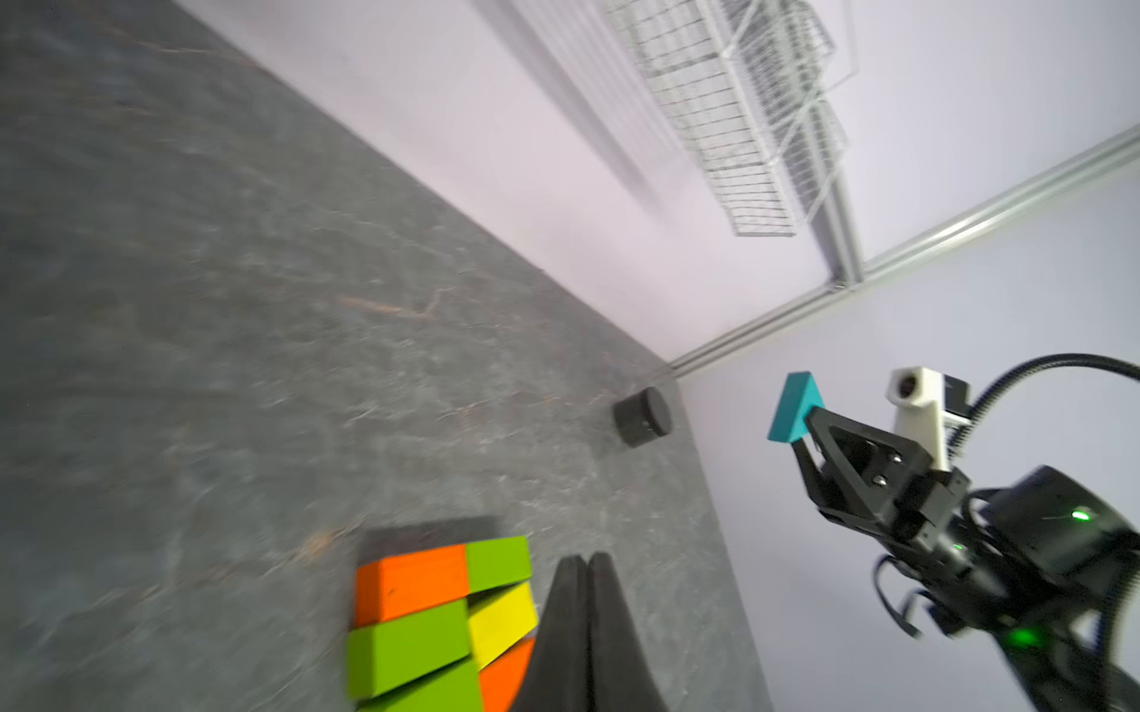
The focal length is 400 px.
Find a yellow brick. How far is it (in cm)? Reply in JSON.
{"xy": [500, 621], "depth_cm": 27.1}
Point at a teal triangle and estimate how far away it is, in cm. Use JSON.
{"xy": [801, 396], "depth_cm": 30.7}
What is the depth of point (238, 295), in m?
0.255
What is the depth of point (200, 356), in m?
0.227
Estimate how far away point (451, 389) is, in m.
0.362
